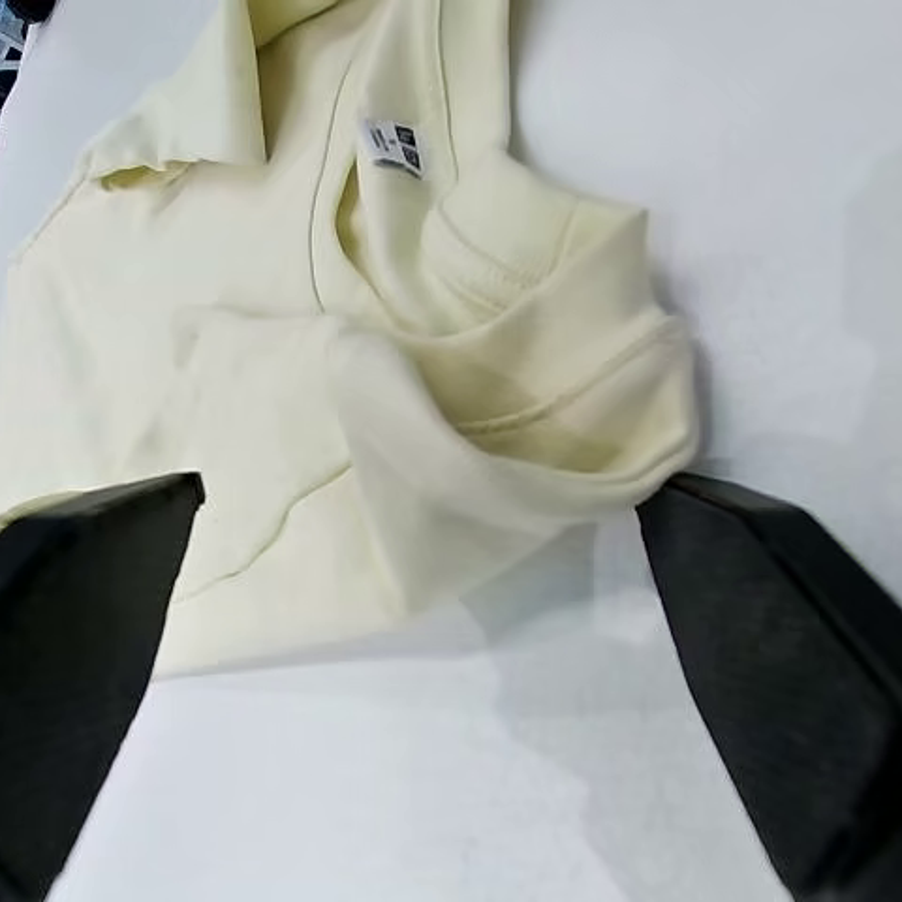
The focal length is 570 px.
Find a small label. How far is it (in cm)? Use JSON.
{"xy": [393, 145], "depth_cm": 13.1}
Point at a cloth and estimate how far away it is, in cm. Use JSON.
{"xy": [297, 290], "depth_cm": 16.1}
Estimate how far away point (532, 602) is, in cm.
9.6
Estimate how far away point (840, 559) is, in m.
0.060
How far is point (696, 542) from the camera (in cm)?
7.4
